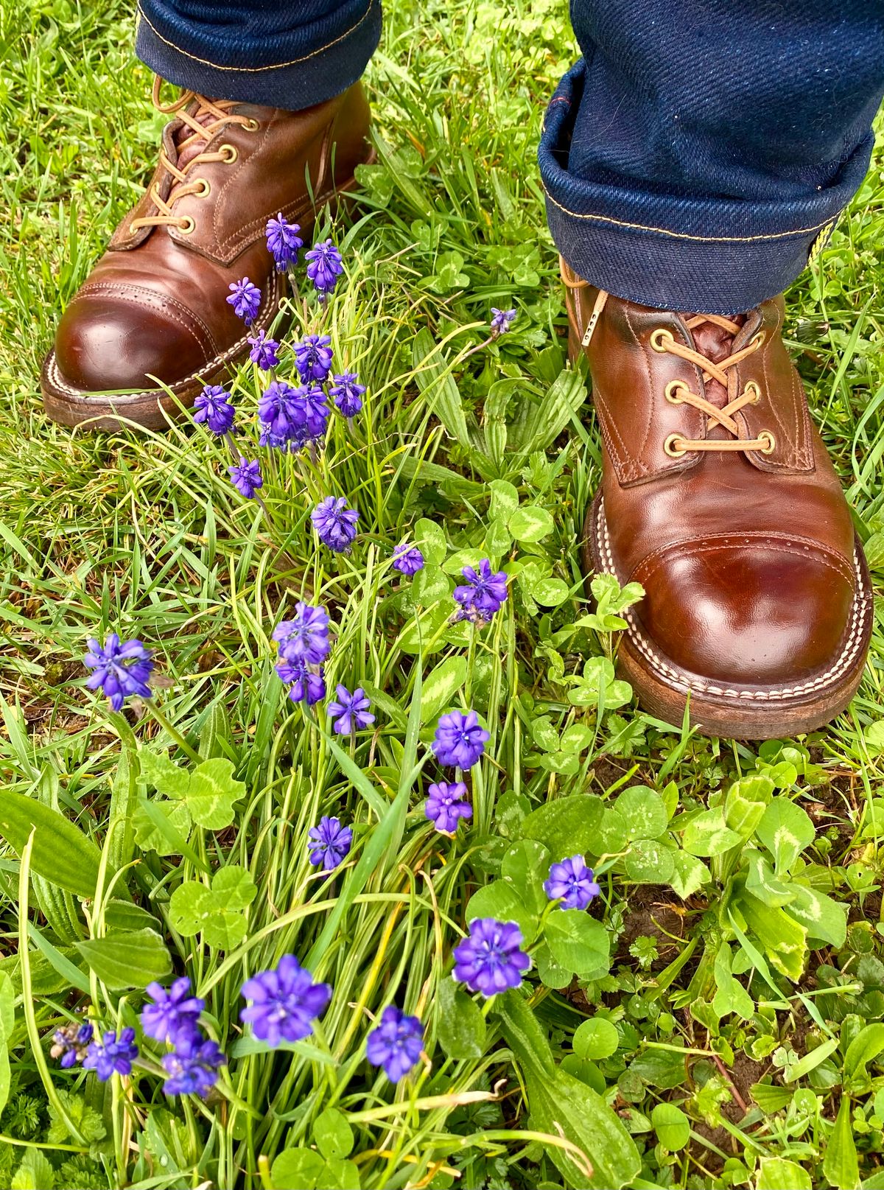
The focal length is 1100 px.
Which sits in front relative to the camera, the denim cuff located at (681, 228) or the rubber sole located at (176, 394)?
denim cuff
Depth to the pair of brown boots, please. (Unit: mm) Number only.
467
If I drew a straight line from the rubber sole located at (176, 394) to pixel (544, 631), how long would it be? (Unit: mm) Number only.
219
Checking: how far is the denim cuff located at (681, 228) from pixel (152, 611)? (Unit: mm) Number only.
271
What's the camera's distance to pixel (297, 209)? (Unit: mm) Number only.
576
